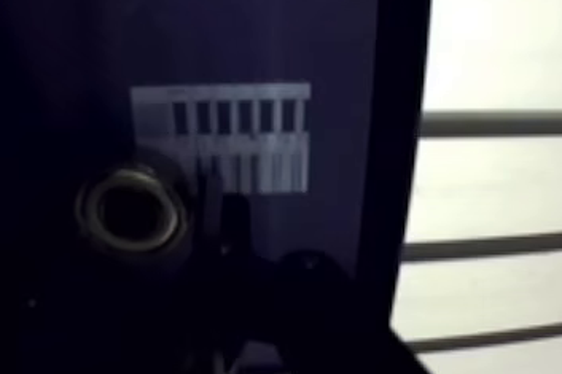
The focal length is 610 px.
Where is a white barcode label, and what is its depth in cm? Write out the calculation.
Location: (228, 129)
Opposite edges: (137, 138), (308, 138)
Apparent size = 308 − 137 = 171 px
Real size ≈ 4.9 cm
Distance from the camera = focal length × real size ÷ apparent size = 610 × 4.9 ÷ 171 = 17.5 cm
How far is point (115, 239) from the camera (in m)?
0.18
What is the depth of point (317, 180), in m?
0.18
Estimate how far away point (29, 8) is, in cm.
15.7
